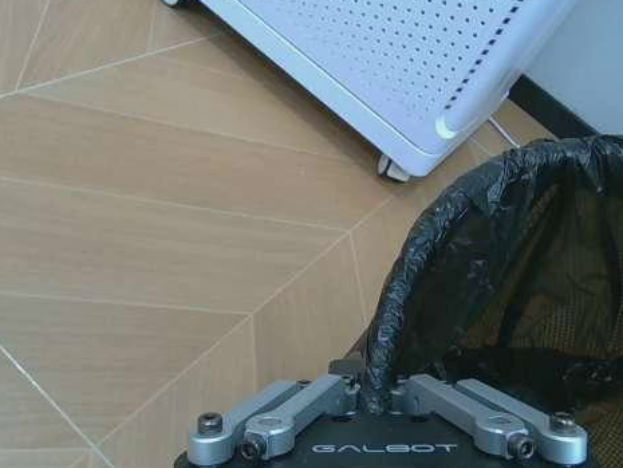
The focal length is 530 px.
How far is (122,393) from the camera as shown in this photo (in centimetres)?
48.7

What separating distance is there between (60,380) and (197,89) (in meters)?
0.466

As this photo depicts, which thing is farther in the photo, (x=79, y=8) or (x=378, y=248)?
(x=79, y=8)

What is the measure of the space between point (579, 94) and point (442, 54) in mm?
569

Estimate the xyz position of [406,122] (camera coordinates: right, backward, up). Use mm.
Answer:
(128, -703, 149)

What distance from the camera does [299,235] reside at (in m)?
0.679

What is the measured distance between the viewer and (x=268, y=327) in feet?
1.908

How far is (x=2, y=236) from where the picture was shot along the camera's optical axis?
0.541m

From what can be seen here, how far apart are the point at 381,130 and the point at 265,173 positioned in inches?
6.71

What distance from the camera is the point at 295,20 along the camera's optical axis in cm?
73.1

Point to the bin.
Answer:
(540, 200)

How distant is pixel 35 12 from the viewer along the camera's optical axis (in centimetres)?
76.4

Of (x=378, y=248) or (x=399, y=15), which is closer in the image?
(x=399, y=15)

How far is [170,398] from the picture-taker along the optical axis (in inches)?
19.63

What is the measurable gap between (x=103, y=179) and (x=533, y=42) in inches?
21.44

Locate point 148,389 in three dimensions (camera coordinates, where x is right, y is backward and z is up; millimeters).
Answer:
(-153, -497, -145)

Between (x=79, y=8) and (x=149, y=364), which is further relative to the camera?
(x=79, y=8)

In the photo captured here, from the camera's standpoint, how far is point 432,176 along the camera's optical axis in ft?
2.813
